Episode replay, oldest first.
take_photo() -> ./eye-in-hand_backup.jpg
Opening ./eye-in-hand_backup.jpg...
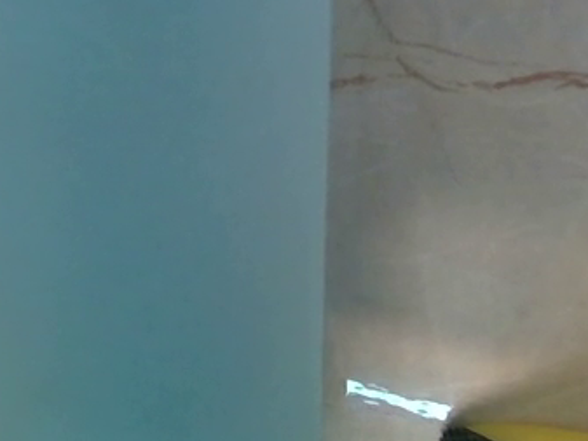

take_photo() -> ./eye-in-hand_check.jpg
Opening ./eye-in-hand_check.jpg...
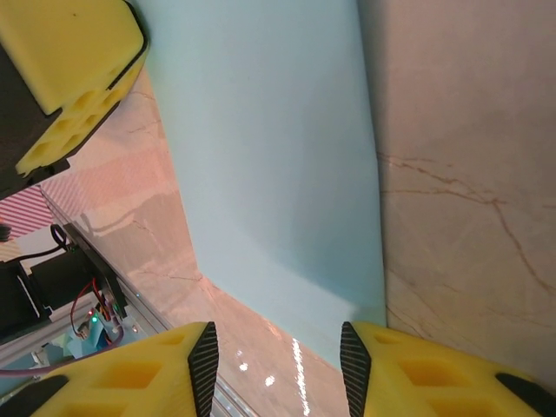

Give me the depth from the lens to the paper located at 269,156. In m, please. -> 0.092
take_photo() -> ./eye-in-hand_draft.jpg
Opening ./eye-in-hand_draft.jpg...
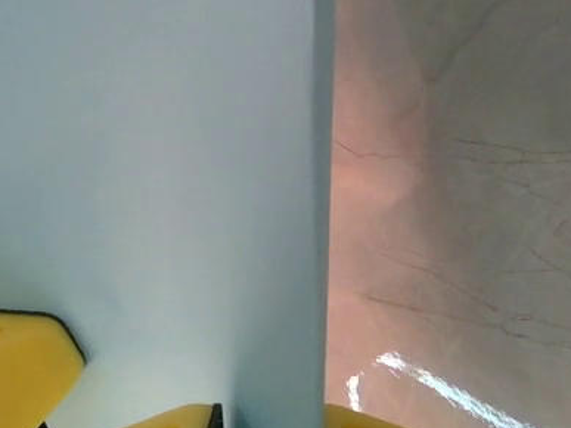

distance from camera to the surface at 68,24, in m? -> 0.072
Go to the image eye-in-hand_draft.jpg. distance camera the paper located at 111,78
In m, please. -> 0.073
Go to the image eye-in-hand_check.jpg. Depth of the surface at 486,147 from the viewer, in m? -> 0.052
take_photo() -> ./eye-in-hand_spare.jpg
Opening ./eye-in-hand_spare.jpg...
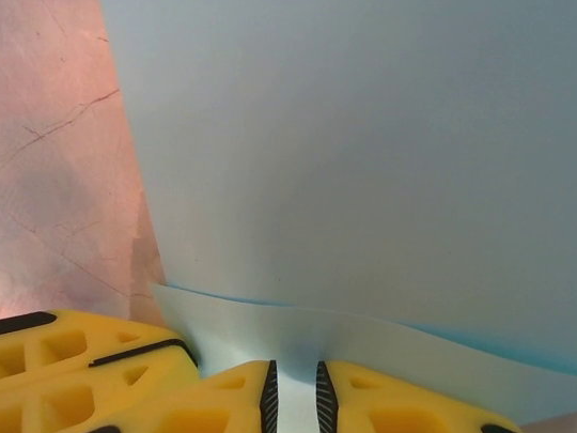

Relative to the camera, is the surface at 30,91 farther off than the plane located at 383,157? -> yes
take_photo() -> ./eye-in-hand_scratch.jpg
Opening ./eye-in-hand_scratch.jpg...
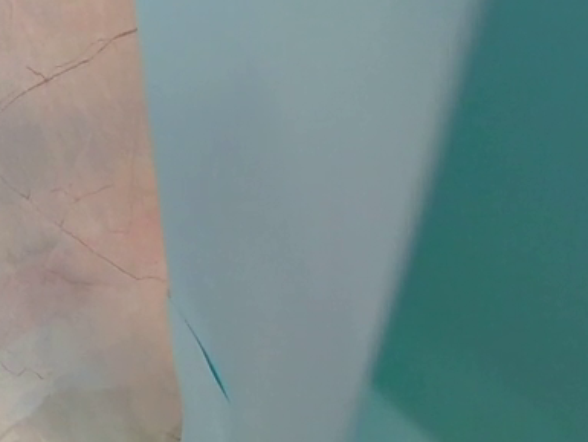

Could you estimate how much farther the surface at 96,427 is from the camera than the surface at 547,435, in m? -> 0.099
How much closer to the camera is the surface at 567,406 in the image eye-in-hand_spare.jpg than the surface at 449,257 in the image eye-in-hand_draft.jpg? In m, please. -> 0.099
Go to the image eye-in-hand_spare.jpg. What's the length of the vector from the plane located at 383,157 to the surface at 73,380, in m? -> 0.084
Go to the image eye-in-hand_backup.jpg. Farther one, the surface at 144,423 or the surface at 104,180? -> surface at 144,423
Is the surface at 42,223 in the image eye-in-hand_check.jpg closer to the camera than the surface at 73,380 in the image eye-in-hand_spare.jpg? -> no
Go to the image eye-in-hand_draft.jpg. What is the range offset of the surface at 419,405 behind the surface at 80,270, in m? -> 0.093
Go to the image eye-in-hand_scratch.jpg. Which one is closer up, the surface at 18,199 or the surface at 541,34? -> surface at 541,34
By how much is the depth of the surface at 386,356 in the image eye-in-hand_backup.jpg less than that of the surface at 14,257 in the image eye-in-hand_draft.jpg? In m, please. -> 0.020
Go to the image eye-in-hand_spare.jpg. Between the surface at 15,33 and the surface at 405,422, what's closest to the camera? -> surface at 405,422
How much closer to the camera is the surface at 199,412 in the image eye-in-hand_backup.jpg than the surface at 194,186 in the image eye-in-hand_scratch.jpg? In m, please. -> 0.026
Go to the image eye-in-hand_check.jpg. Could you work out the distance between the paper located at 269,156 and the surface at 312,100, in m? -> 0.023
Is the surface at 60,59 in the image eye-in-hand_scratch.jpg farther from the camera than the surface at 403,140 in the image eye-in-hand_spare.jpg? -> yes
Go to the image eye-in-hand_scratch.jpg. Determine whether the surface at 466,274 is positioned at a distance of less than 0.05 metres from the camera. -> no
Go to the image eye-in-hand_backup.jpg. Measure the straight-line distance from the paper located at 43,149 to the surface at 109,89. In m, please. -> 0.011
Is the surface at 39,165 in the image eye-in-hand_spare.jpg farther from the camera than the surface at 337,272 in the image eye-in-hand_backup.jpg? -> yes
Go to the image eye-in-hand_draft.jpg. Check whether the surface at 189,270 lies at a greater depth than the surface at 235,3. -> yes
